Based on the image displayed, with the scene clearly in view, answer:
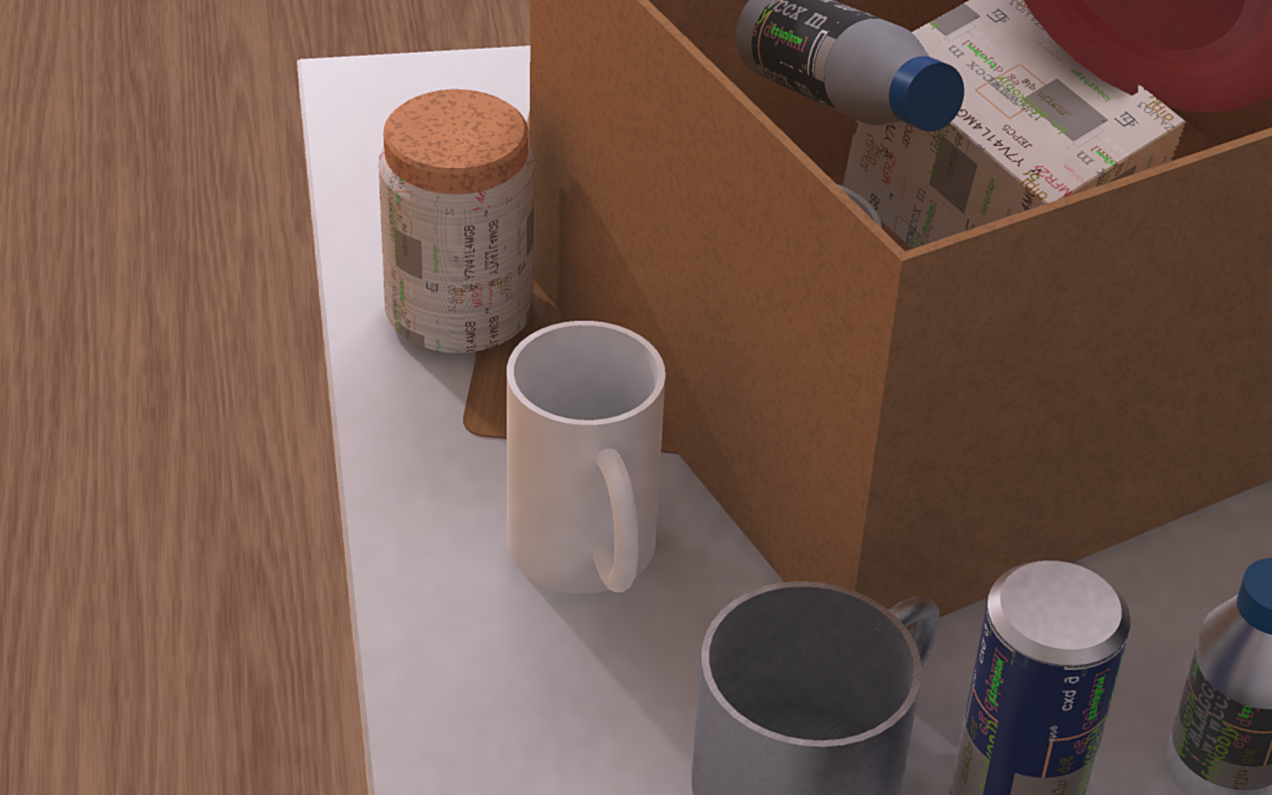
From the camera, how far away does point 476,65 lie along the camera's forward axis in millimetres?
1359

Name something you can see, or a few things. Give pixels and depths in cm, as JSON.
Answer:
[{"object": "jar", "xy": [457, 221], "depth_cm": 110.3}]

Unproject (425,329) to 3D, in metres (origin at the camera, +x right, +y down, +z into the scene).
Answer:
(-0.103, -0.033, 1.151)

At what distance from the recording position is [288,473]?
2.436 metres

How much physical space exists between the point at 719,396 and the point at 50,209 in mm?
1861

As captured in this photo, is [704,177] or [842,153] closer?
[704,177]

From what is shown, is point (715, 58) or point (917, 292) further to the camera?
point (715, 58)

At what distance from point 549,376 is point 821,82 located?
177mm

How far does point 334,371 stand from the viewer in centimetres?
115.4

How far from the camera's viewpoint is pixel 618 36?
103.3cm

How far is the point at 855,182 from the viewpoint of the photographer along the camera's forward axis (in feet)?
3.742

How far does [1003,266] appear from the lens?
91.1 cm

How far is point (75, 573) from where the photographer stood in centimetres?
231.8

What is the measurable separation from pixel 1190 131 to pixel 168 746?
121.2 cm

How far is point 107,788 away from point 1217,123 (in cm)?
124.8

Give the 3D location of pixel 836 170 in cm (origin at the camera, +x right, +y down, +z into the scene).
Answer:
(10.9, -12.4, 128.0)

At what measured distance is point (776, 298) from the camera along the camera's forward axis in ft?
3.205
